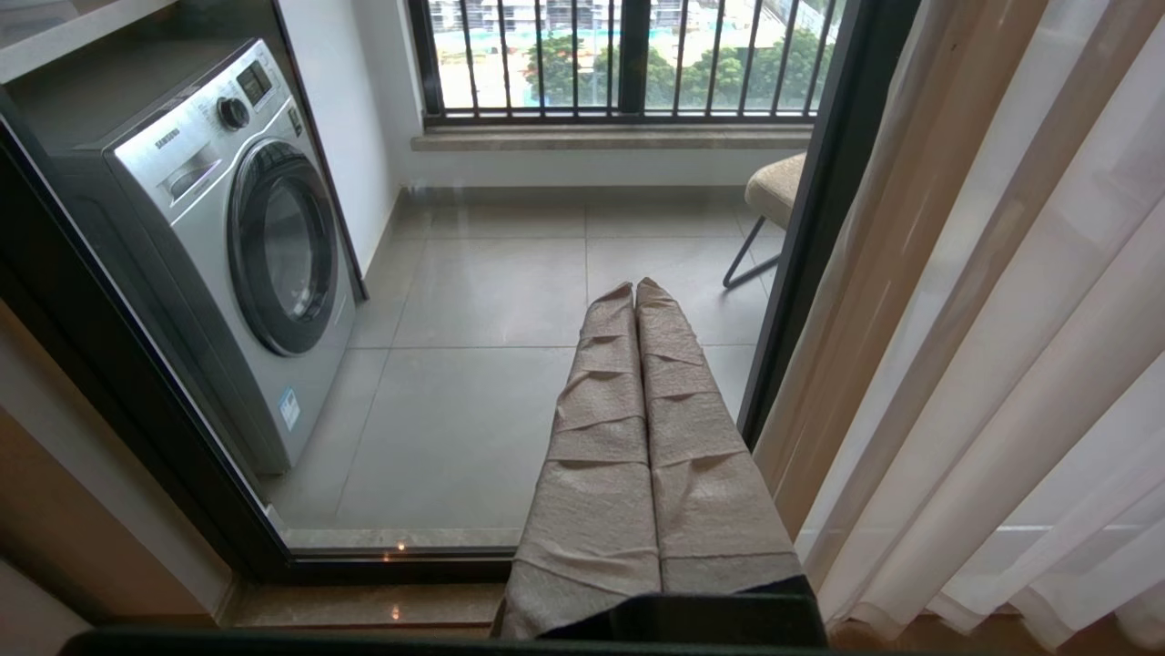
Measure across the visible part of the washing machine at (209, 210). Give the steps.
Real span ≈ 89.2 cm
Opposite edges: (126, 44), (315, 423)
Span in the image = √((315 - 126)² + (423 - 44)²) = 424 px
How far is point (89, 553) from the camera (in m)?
0.93
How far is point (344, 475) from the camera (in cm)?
142.2
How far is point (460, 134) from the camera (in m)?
2.14
